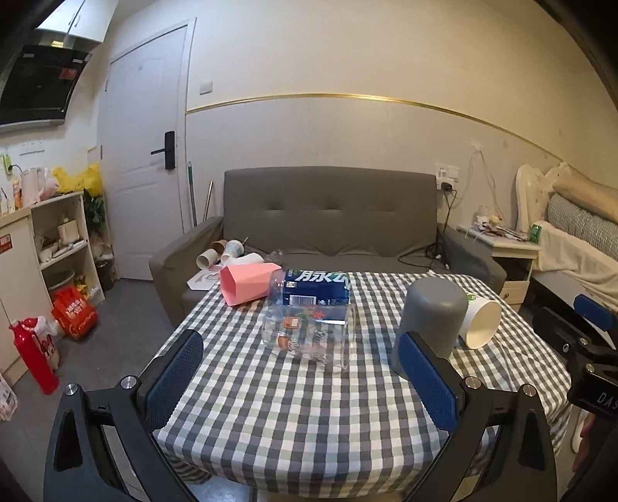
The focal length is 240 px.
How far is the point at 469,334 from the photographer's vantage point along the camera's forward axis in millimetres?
257

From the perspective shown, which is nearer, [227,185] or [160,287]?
[160,287]

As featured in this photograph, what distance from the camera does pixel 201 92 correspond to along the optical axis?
1093 millimetres

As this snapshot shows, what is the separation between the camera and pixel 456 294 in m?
0.20

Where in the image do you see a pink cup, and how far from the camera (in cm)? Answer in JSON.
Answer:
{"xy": [247, 284], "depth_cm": 35.5}

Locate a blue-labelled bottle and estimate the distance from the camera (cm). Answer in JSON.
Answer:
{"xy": [315, 288], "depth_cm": 31.6}

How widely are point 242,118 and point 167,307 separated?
1.08 metres

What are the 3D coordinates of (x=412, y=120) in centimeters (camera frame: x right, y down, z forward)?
(64.2, -82.5, 106.9)

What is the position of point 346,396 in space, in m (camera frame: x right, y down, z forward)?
(0.047, 0.133, 0.212)

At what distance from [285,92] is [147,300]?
1.57 meters

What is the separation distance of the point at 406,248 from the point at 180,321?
1.15 m

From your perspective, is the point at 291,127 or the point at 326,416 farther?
the point at 291,127

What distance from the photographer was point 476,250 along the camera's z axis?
85.6cm

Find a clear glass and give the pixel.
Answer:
[309, 334]

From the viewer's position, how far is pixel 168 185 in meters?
1.32

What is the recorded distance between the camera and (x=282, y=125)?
1.16 meters

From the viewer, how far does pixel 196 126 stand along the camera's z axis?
117.6 cm

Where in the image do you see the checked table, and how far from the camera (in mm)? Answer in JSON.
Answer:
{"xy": [309, 416], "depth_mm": 190}

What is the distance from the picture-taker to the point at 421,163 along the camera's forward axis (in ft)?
3.78

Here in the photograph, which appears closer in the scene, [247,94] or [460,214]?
[247,94]

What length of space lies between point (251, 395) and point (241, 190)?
45.68 inches
